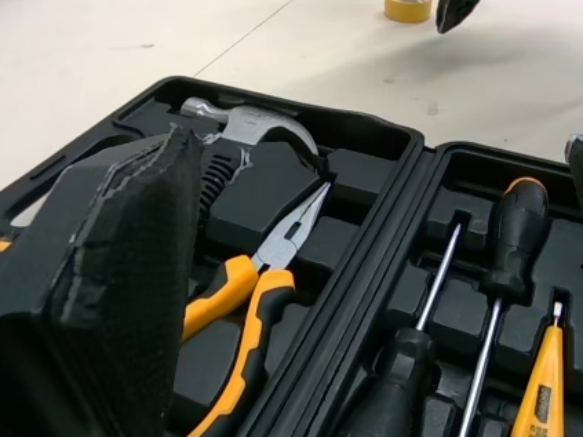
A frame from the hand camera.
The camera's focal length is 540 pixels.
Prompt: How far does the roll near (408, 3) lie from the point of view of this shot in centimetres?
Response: ~52.3 cm

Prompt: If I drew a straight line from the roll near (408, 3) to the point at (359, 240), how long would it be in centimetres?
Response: ~35.7 cm

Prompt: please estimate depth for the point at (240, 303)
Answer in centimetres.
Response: ~24.2 cm

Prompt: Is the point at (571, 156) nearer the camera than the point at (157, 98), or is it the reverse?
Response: The point at (571, 156)

